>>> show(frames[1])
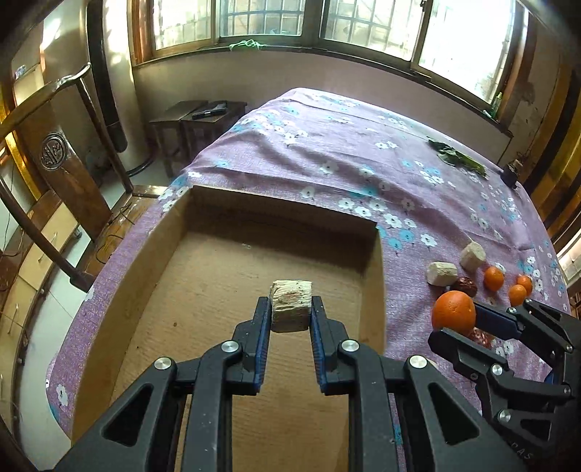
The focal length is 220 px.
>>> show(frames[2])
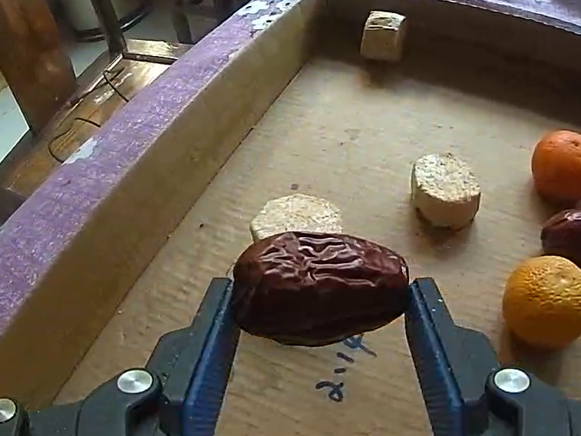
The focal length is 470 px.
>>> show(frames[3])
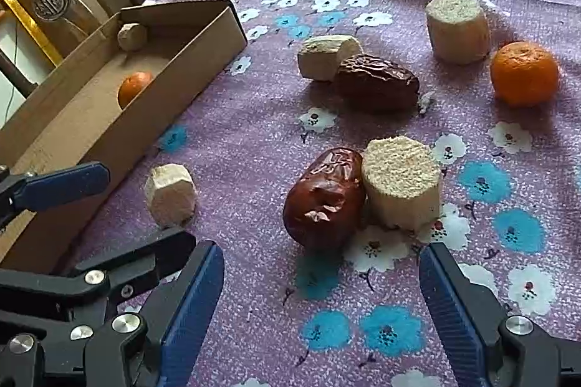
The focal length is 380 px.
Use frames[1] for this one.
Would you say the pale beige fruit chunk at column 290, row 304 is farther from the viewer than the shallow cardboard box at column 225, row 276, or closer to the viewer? Closer
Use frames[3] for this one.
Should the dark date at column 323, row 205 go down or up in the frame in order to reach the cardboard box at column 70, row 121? Up
